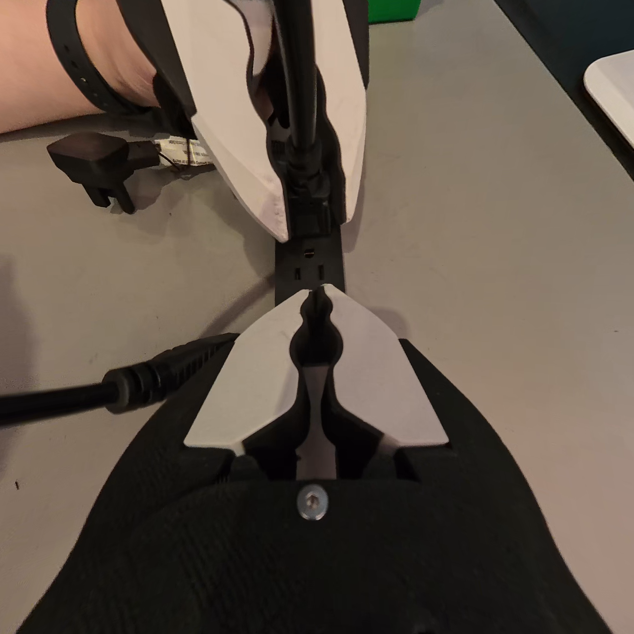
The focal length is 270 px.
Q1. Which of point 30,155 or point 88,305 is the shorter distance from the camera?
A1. Point 88,305

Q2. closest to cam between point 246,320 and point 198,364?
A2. Point 198,364

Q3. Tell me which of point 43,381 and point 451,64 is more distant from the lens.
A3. Point 451,64

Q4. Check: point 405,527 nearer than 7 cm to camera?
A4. Yes

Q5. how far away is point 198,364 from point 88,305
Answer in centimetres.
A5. 11.4 cm

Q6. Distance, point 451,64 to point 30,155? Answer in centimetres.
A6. 35.1 cm

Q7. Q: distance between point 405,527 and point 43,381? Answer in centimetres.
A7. 21.4 cm

